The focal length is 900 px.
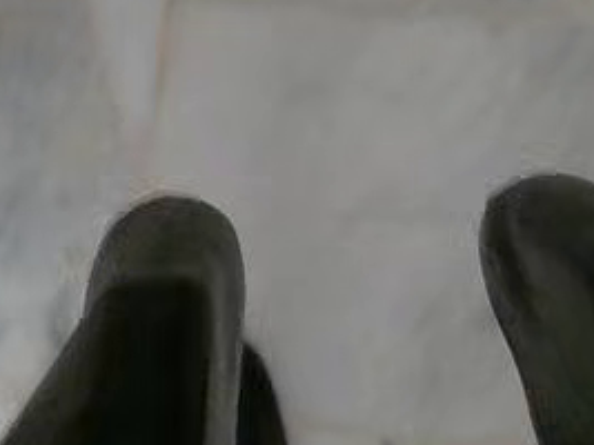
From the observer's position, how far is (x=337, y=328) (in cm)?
65.2

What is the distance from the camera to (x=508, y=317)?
0.314 feet

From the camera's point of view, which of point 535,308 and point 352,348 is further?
point 352,348

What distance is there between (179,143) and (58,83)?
10.3 centimetres

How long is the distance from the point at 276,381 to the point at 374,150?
18.2 centimetres

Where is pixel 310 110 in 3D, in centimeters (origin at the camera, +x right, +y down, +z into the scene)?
(1.0, -8.2, 66.2)

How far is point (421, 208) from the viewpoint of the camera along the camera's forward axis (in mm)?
654

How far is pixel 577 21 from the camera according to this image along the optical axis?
657 mm

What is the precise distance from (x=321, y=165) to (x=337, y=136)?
24 mm

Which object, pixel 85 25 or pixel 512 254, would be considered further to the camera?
pixel 85 25

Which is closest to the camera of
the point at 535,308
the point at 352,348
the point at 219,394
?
the point at 219,394

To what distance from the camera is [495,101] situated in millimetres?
656

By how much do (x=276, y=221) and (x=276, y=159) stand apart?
0.150 feet

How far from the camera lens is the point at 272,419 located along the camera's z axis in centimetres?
64.9

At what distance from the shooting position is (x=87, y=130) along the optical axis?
2.196ft

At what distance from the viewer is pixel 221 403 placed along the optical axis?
0.06 meters

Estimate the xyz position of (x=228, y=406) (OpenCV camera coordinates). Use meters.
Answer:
(-0.005, 0.014, 0.068)

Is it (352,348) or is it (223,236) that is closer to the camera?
(223,236)

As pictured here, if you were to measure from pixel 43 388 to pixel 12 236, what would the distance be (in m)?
0.63

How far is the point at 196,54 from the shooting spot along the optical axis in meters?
0.67

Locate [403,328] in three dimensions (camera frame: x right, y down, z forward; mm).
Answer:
(76, 76, 649)

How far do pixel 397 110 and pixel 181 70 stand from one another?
0.16m

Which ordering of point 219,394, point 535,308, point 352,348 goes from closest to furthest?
point 219,394, point 535,308, point 352,348
